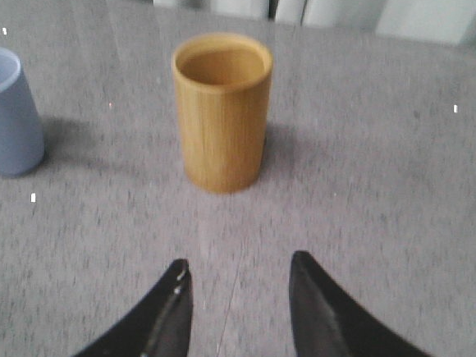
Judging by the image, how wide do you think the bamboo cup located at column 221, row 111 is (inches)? 2.9 in
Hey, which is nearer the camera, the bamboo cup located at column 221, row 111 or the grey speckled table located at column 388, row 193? the bamboo cup
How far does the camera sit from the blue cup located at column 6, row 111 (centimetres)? 33.6 cm
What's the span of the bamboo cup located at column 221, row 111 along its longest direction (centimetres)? 14.3 cm
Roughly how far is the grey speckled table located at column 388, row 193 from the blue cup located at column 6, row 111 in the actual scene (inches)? 13.9 in
